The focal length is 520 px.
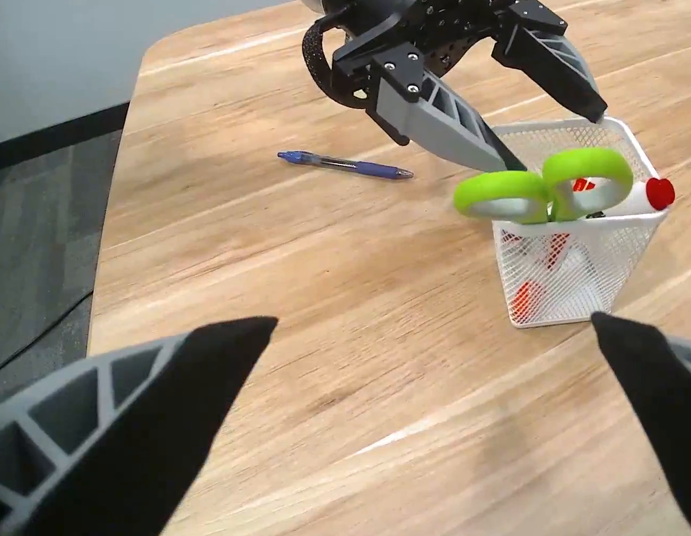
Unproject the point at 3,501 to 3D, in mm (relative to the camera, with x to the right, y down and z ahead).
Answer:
(-43, 30, 64)

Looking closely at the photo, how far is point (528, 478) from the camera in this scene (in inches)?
10.91

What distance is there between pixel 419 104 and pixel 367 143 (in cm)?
28.8

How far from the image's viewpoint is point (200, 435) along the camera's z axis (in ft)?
0.33

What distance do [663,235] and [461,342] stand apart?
0.616 ft

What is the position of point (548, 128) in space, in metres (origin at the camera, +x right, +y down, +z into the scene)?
(0.129, -0.088, 0.308)

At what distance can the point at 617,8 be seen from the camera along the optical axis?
66.7 centimetres

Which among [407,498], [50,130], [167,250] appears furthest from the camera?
[50,130]

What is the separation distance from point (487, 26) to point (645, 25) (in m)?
0.50

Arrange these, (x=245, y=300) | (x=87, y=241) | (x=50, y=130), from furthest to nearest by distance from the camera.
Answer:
(x=50, y=130)
(x=87, y=241)
(x=245, y=300)

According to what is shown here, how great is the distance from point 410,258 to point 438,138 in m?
0.17

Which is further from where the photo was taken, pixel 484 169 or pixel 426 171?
pixel 426 171

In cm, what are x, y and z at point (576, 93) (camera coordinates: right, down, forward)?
(13.2, -10.0, 27.3)

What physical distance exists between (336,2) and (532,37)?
0.12 metres

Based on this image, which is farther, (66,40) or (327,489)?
(66,40)

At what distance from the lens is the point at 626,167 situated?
7.23 inches

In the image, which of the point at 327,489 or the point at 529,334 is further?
the point at 529,334

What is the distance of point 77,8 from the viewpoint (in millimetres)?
1783

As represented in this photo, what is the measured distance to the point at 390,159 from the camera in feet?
1.60

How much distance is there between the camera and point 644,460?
10.53 inches

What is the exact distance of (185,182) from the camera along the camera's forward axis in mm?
517

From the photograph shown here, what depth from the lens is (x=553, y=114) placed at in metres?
0.50

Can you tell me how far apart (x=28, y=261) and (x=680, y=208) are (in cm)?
180.4
